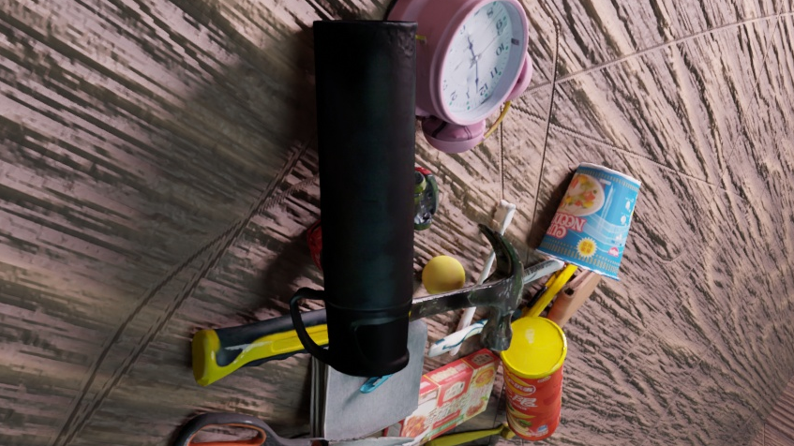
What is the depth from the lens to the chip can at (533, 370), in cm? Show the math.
Edges: (538, 316), (526, 440)
Real size across the line of sight ≈ 14.5 cm
Size in the image = √((538 − 526)² + (440 − 316)²) = 125 px
Focal length ≈ 860 px
Depth = focal length × real size ÷ size in the image = 860 × 14.5 ÷ 125 = 99.8 cm
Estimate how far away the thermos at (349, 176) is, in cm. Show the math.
Edges: (372, 21), (347, 374)
Real size across the line of sight ≈ 24.6 cm
Size in the image = √((372 − 347)² + (374 − 21)²) = 354 px
Depth = focal length × real size ÷ size in the image = 860 × 24.6 ÷ 354 = 59.8 cm
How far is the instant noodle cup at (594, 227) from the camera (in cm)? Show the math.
Edges: (611, 169), (577, 266)
Real size across the line of sight ≈ 11.2 cm
Size in the image = √((611 − 577)² + (266 − 169)²) = 103 px
Depth = focal length × real size ÷ size in the image = 860 × 11.2 ÷ 103 = 93.5 cm
